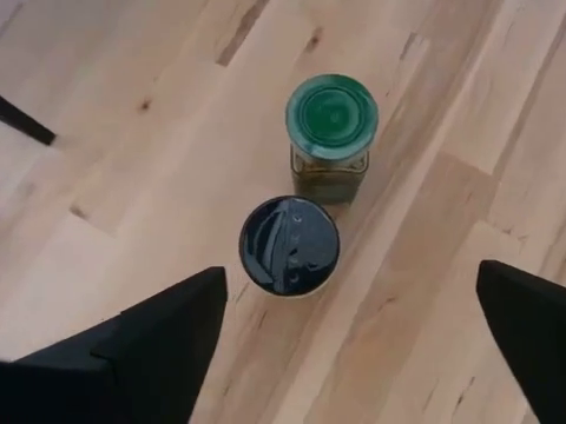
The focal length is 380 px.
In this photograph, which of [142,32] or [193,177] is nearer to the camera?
[193,177]

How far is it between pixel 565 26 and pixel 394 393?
323 mm

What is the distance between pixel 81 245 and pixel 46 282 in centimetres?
3.5

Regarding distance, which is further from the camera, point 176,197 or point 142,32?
point 142,32

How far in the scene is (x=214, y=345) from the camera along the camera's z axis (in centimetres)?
9.9

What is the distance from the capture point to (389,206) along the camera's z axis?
280 mm

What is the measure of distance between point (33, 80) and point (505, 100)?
375 millimetres

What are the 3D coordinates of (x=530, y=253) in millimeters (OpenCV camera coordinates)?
(182, 31, 266)

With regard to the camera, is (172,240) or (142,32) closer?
(172,240)

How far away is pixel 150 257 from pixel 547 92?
1.092 feet

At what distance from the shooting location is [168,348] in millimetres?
74

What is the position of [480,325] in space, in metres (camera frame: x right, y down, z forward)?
(0.141, 0.081, 0.260)

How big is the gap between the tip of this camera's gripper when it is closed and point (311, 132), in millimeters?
92

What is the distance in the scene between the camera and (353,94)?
18.3cm

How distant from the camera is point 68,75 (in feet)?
1.043

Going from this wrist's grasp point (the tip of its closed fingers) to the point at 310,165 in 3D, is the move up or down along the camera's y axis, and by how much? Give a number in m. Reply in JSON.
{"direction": "up", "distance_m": 0.044}

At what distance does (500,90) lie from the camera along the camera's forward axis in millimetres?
290

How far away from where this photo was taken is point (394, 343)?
262mm

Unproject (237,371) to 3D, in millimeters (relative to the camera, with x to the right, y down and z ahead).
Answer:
(-31, 111, 267)

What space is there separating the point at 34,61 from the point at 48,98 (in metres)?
0.035

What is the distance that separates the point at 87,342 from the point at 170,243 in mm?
229

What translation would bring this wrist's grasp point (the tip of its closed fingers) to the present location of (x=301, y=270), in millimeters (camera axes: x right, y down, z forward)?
(-11, 5, 56)

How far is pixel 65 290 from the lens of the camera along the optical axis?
0.939 ft

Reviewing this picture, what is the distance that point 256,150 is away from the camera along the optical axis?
29.5 centimetres

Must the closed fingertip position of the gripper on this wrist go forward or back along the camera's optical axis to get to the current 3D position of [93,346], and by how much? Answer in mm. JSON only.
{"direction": "back", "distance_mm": 46}
